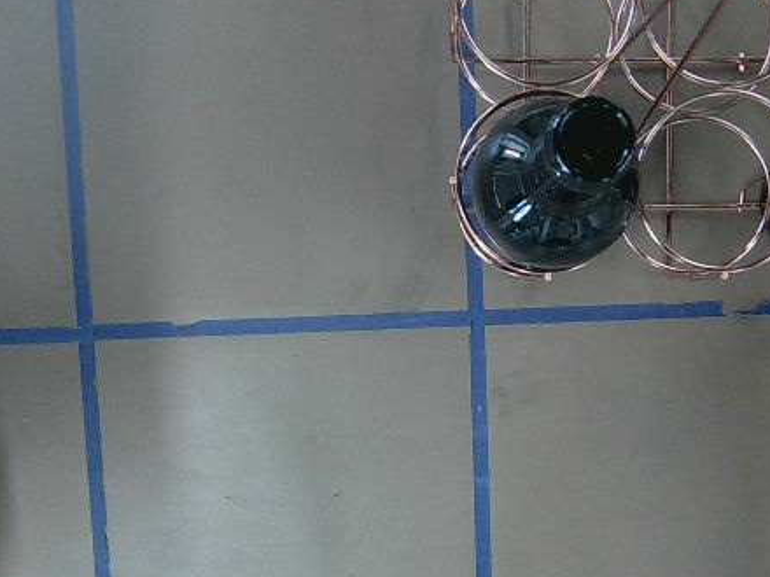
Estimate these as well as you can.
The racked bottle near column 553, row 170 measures 7.0 centimeters across.
